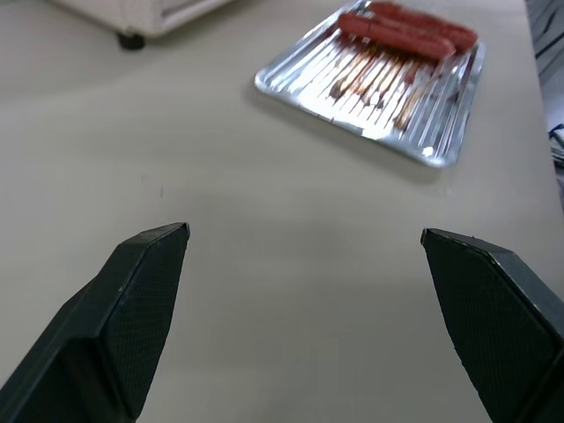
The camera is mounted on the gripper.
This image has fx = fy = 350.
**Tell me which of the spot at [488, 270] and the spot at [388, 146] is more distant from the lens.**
The spot at [388, 146]

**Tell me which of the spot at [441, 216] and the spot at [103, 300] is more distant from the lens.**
The spot at [441, 216]

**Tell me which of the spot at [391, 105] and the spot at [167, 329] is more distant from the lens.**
The spot at [391, 105]

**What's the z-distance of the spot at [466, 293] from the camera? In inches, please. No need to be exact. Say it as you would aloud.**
Three inches

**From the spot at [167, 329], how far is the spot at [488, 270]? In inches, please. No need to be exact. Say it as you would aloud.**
Three inches

